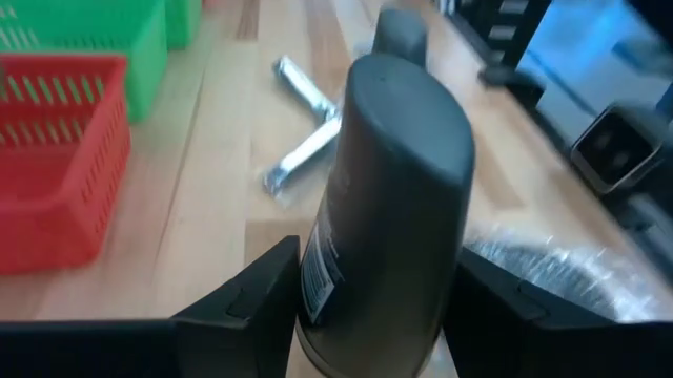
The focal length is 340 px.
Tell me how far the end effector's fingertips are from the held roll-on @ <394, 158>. 5.6 centimetres
